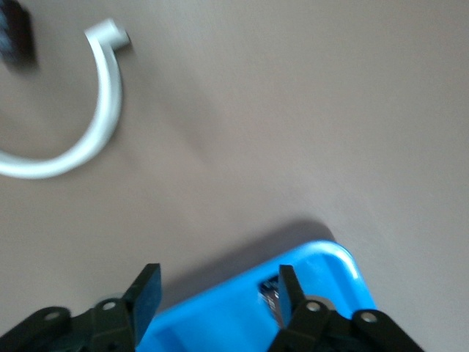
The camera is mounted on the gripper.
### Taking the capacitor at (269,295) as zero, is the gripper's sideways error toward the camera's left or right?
left

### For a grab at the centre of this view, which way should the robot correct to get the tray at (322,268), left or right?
right

